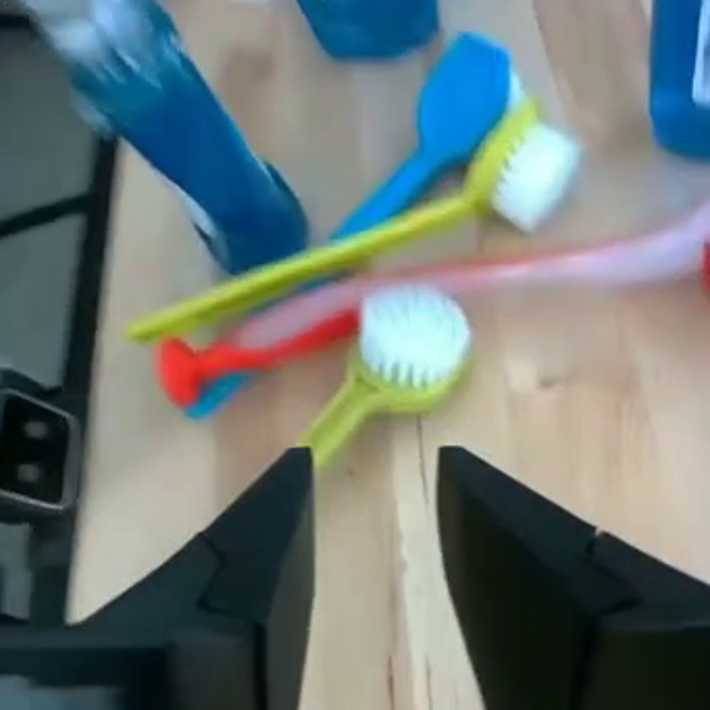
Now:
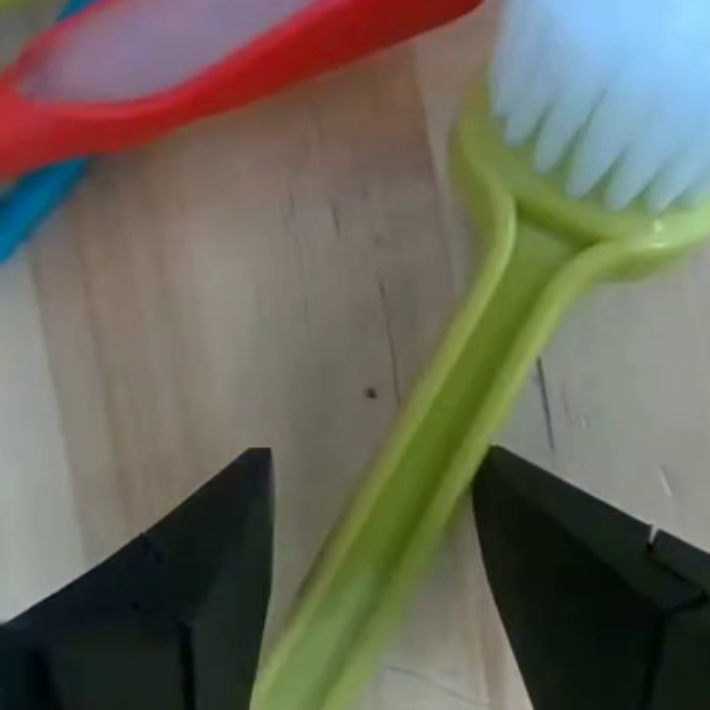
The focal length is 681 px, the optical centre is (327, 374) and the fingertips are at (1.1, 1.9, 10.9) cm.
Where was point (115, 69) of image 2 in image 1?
[257, 339]
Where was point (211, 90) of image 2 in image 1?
[287, 347]
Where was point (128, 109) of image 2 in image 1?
[263, 353]
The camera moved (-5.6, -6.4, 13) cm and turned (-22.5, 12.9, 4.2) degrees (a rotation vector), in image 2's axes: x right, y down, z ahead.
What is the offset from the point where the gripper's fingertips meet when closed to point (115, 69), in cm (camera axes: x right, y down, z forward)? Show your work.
In image 1: (257, 339)
Lens distortion: too large to triangulate
Estimated depth ≈ 9.2 cm
Right of the camera = (x - centre x) * depth / focal length = (115 - 327) * 9.2 / 681 = -2.9 cm
Down from the camera = (y - centre y) * depth / focal length = (69 - 374) * 9.2 / 681 = -4.1 cm
From the fingertips = (right, down, depth) - fingertips = (-2.9, -4.1, 9.2) - (1.1, 1.9, 10.9) = (-4.0, -6.0, -1.7) cm
Between the fingers? no
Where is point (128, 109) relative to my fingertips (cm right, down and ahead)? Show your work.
In image 1: (263, 353)
Lens distortion: too large to triangulate
Estimated depth ≈ 9.3 cm
Right of the camera = (x - centre x) * depth / focal length = (128 - 327) * 9.3 / 681 = -2.7 cm
Down from the camera = (y - centre y) * depth / focal length = (109 - 374) * 9.3 / 681 = -3.6 cm
From the fingertips = (right, down, depth) - fingertips = (-2.7, -3.6, 9.3) - (1.1, 1.9, 10.9) = (-3.8, -5.5, -1.6) cm
Between the fingers? no
